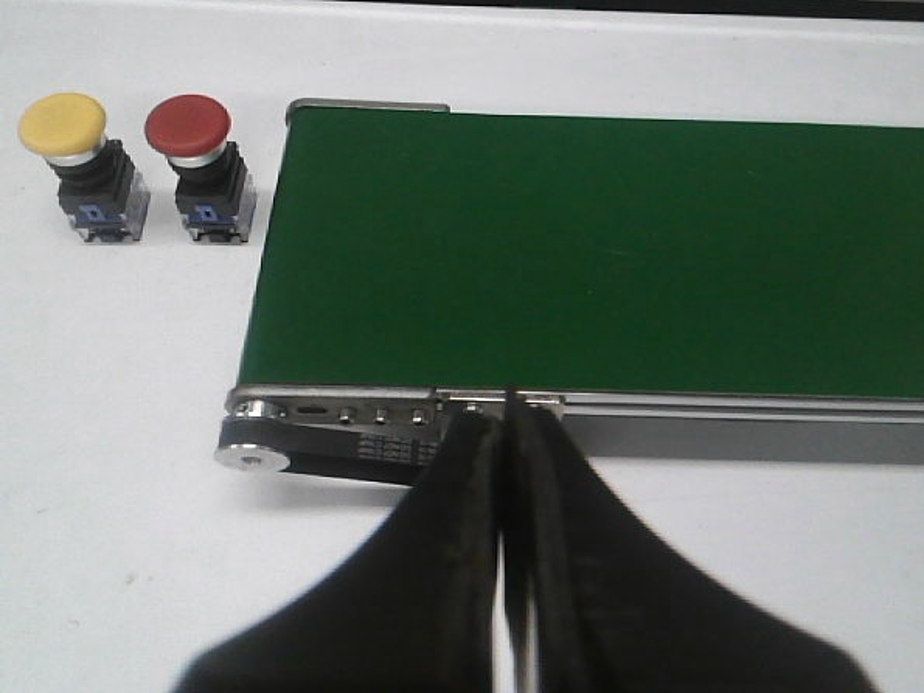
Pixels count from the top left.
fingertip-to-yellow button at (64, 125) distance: 331 mm
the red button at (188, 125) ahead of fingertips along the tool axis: 269 mm
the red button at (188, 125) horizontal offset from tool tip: 141 mm left
